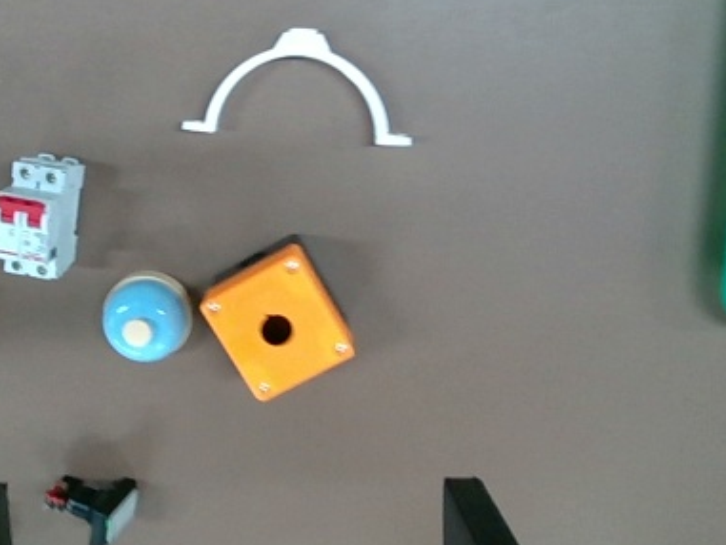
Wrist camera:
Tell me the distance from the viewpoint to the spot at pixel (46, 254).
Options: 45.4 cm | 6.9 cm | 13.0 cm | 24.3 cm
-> 45.4 cm
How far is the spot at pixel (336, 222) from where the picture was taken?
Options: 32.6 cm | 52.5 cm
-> 52.5 cm
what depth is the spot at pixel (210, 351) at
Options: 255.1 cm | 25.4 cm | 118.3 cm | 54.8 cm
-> 54.8 cm
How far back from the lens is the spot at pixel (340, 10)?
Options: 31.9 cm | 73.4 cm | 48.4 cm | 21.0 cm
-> 48.4 cm
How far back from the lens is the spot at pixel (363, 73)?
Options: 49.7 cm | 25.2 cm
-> 49.7 cm
